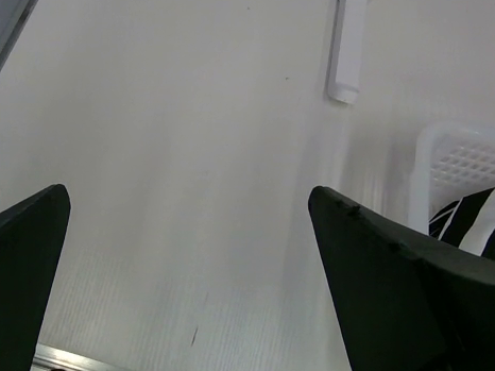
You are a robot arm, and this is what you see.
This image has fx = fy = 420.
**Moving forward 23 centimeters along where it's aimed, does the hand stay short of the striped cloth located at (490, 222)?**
no

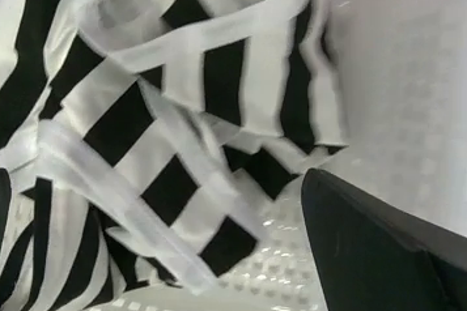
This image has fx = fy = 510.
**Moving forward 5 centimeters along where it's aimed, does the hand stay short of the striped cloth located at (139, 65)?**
yes

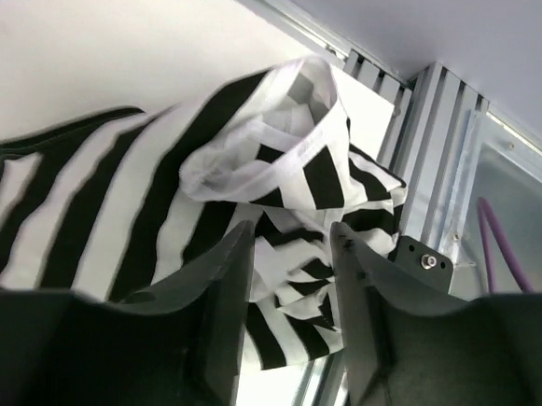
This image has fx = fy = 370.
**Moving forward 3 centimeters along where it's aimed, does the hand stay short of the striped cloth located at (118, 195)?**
yes

